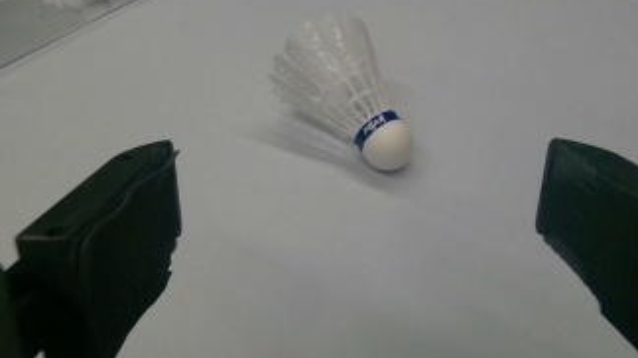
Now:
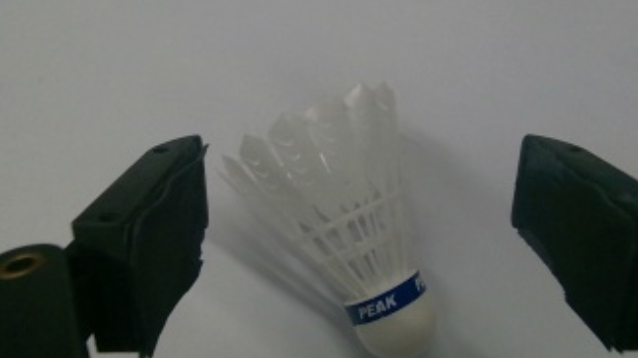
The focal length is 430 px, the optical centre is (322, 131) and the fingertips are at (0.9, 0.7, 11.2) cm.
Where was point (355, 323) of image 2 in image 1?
[360, 145]
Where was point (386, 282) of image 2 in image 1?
[375, 113]
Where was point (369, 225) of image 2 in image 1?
[360, 82]
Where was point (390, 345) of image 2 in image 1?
[382, 153]
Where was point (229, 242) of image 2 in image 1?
[266, 139]
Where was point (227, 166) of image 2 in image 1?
[272, 80]
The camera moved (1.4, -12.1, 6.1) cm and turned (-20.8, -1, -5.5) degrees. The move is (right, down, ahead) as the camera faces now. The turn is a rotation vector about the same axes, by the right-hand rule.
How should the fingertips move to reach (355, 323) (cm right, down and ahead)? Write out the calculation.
In image 1: (360, 145)
Lens distortion: small
Without the rotation = (360, 145) rotated by (20.8, 1, 5.5) degrees = (376, -12)
Parallax in y = -12 - 323 = -335 px
Pixels from centre = -12 - 131 = -143 px
Depth = (focal length × move down - pixels from centre × move ahead) / parallax = (430 × (-12.1) - (-143) × 6.1) / (-335) = (-5203 - (-872.3)) / (-335) = -4330.7 / (-335) = 12.9 cm
Right of the camera = (x - centre x) × depth / focal length = (355 - 322) × 12.9 / 430 = 1.0 cm
Down from the camera = (y - centre y) × depth / focal length = (323 - 131) × 12.9 / 430 = 5.8 cm
From the fingertips = (right, down, depth) - fingertips = (1.0, 5.8, 12.9) - (0.9, 0.7, 11.2) = (0.1, 5.1, 1.7) cm
If I closed now, would that point be between the fingertips? no
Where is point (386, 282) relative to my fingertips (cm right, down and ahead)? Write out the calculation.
In image 1: (375, 113)
Lens distortion: small
Without the rotation = (375, 113) rotated by (20.8, 1, 5.5) degrees = (397, -47)
Parallax in y = -47 - 282 = -329 px
Pixels from centre = -47 - 131 = -178 px
Depth = (focal length × move down - pixels from centre × move ahead) / parallax = (430 × (-12.1) - (-178) × 6.1) / (-329) = (-5203 - (-1085.8)) / (-329) = -4117.2 / (-329) = 12.5 cm
Right of the camera = (x - centre x) × depth / focal length = (386 - 322) × 12.5 / 430 = 1.9 cm
Down from the camera = (y - centre y) × depth / focal length = (282 - 131) × 12.5 / 430 = 4.4 cm
From the fingertips = (right, down, depth) - fingertips = (1.9, 4.4, 12.5) - (0.9, 0.7, 11.2) = (1.0, 3.7, 1.3) cm
If I closed now, would that point be between the fingertips? no
